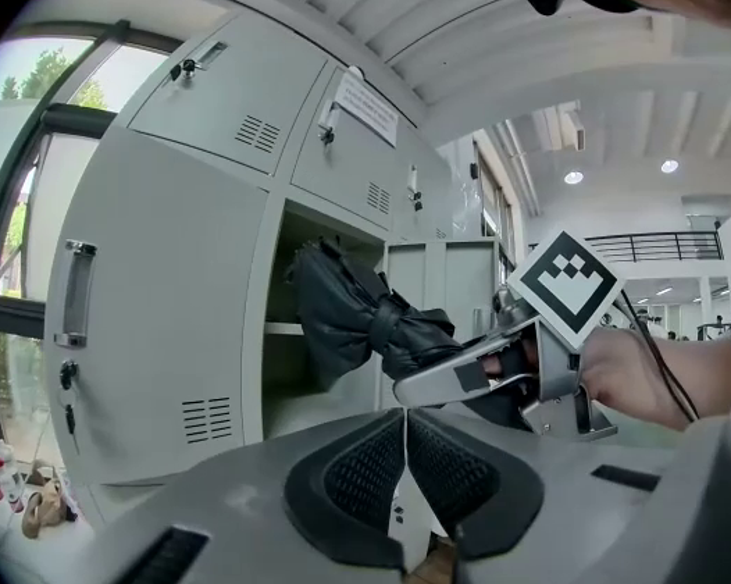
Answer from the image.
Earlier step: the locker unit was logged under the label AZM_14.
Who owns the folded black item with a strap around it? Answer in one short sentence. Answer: The photo can't show who owns it.
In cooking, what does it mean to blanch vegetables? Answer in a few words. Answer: Boil briefly, then cool quickly
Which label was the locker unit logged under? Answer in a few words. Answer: AZM_14
What distance is the umbrella near column 356, row 317 from the camera at in millimeters? A rough figure will do. Just the number. Answer: 191
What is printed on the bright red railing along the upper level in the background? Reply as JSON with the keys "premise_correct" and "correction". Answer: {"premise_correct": false, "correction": "The railing is black, not bright red, and no print can be made out on it."}
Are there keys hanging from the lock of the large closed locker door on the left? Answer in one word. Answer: Yes
